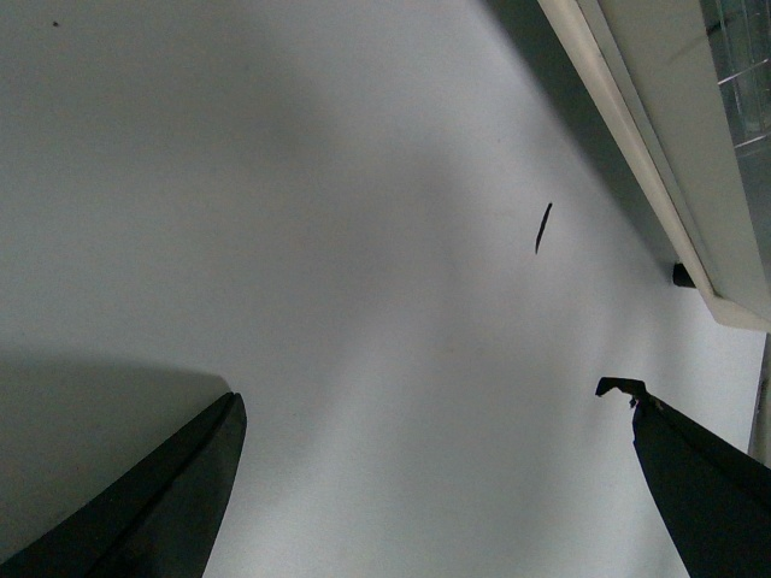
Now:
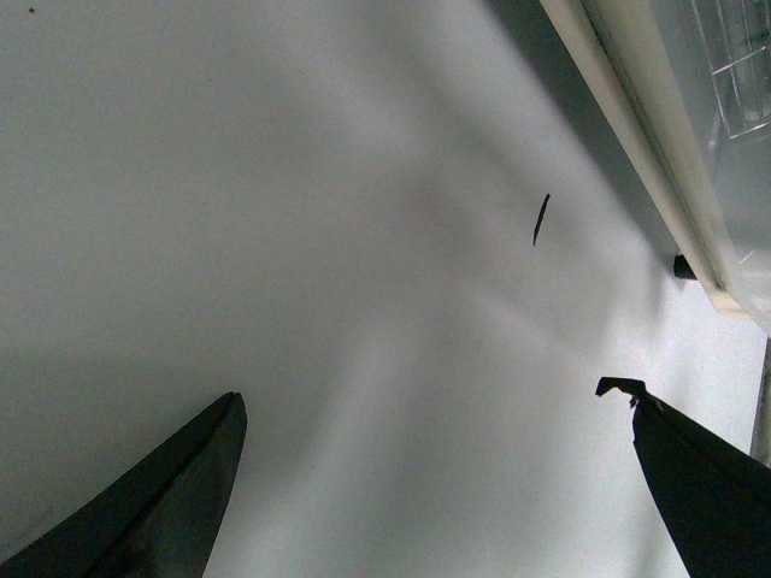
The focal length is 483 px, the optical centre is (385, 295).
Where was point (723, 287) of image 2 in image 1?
[721, 294]
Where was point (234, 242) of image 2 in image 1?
[244, 247]
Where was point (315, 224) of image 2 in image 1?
[322, 230]
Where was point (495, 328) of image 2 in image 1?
[497, 333]
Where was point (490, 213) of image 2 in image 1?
[493, 220]
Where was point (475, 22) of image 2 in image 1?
[479, 33]
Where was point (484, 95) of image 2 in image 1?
[488, 104]
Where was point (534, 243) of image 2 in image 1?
[536, 251]
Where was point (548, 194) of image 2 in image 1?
[550, 203]
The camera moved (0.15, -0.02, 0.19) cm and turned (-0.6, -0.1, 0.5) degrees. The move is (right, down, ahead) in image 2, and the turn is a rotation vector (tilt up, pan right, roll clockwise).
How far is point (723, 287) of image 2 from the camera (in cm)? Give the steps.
Same point in image 1: (721, 294)
Lens distortion: small
With the camera's turn undone = (721, 294) rotated by (0.6, 0.1, -0.5) degrees = (722, 286)
Parallax in x = 722 - 723 = -1 px, too small to triangulate
Estimated depth ~ 27.3 cm
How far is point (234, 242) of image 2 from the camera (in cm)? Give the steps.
Same point in image 1: (244, 247)
Lens distortion: small
With the camera's turn undone = (244, 247) rotated by (0.6, 0.1, -0.5) degrees = (244, 243)
Parallax in x = 244 - 234 = 10 px
Pixels from centre = 244 - 385 = -141 px
Depth = (focal length * move right - pixels from centre * move ahead) / parallax = (483 * 0.15 - (-141) * 0.19) / 10 = (72.45 - (-26.79)) / 10 = 99.24 / 10 = 9.9 cm
